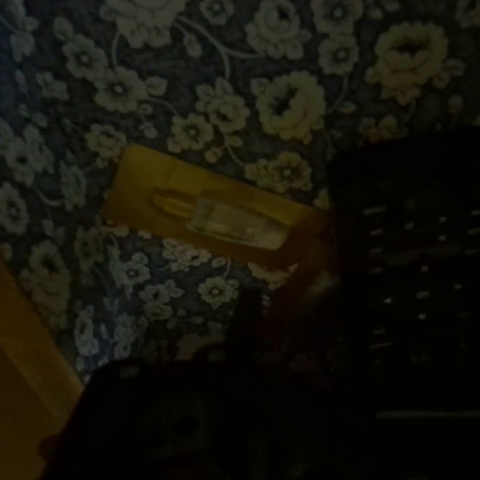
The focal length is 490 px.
> If the robot pushed the remote control @ (x=424, y=257) sideways toward the yellow card @ (x=141, y=190), would it push to the left or right, as seen by the camera?
Left
> If I crop a thin strip at a time from the left side, which of the yellow card @ (x=141, y=190) or the remote control @ (x=424, y=257) stays in the picture longer?
The remote control
